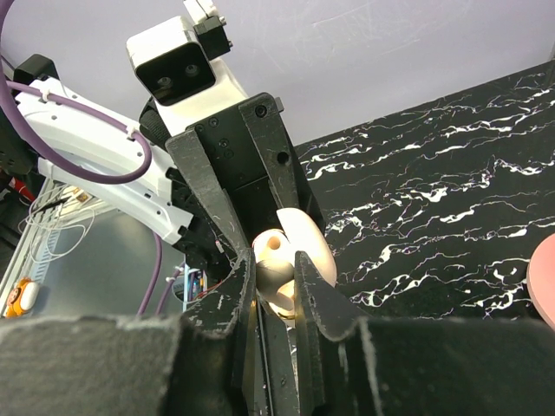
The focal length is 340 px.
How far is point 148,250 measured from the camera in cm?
68.2

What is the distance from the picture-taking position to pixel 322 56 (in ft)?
2.14

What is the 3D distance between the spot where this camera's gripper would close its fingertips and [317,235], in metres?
0.03

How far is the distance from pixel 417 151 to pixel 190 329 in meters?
0.67

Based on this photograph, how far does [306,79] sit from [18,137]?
1.642ft

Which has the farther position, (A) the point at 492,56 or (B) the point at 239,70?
(A) the point at 492,56

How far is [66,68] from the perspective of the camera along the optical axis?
0.61 meters

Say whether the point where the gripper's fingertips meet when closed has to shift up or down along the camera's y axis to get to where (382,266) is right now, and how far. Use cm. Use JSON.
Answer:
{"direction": "down", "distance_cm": 6.5}

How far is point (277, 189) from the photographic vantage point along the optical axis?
203 millimetres

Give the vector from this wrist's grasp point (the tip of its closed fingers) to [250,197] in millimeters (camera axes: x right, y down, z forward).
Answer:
(-20, -30, 89)

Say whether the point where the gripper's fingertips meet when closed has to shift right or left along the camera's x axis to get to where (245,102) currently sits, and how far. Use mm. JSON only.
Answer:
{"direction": "left", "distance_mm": 20}

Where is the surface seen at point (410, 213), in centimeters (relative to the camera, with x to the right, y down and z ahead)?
(21.5, 0.3, 56.1)

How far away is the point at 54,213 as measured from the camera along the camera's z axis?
0.86 meters

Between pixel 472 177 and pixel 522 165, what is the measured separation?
0.262ft

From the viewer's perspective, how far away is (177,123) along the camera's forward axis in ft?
0.75

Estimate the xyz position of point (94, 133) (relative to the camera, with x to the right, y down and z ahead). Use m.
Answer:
(-0.195, -0.081, 0.353)

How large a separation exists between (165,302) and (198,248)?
0.18m

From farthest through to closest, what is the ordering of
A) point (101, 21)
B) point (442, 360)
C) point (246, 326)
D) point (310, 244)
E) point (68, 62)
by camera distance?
point (68, 62)
point (101, 21)
point (310, 244)
point (246, 326)
point (442, 360)

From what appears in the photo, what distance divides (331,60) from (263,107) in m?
0.52

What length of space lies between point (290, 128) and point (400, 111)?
0.778ft

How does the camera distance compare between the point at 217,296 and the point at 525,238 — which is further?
the point at 525,238

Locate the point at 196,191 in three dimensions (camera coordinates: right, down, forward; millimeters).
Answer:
(-52, -13, 210)

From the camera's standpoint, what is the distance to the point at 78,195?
0.85 meters

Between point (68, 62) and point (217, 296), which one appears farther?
point (68, 62)

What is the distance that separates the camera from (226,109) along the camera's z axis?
0.713ft

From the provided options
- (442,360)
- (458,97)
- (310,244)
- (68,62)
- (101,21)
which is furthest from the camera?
(458,97)

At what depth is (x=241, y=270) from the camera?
0.369 feet
